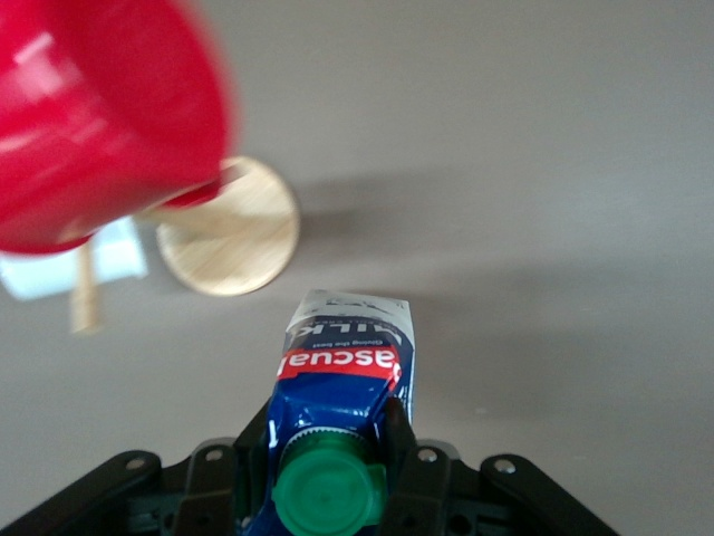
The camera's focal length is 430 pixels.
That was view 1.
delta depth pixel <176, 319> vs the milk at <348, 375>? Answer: 9.6 in
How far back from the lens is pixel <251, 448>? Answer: 4.8 in
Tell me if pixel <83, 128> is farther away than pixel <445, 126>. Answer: nope
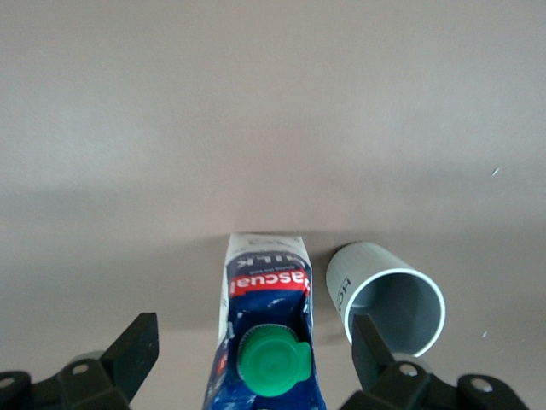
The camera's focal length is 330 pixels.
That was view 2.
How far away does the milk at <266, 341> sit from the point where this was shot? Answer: 6.9 in
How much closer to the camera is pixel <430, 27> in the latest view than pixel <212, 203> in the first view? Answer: 2.2 in
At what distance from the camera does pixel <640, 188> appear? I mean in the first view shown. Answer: 15.2 in
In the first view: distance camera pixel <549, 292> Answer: 15.3 in
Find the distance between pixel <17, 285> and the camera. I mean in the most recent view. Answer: 13.7 in
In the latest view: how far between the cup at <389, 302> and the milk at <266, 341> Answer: 8.3 in
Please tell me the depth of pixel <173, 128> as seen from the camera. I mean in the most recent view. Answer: 13.0 in
